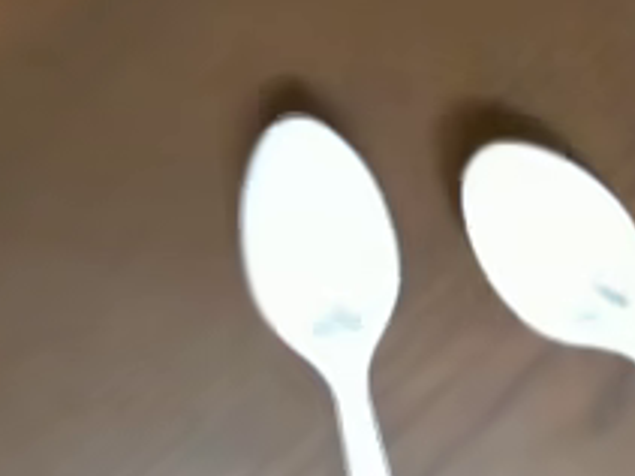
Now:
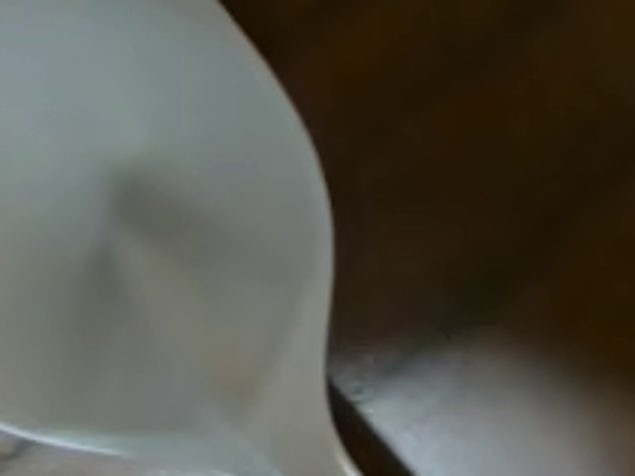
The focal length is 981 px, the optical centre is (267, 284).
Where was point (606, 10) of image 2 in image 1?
out of view
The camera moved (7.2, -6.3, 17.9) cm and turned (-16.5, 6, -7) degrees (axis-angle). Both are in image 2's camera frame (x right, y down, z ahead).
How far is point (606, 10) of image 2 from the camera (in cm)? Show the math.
Match in image 1: out of view, so can't triangulate
Estimated depth ≈ 7.5 cm
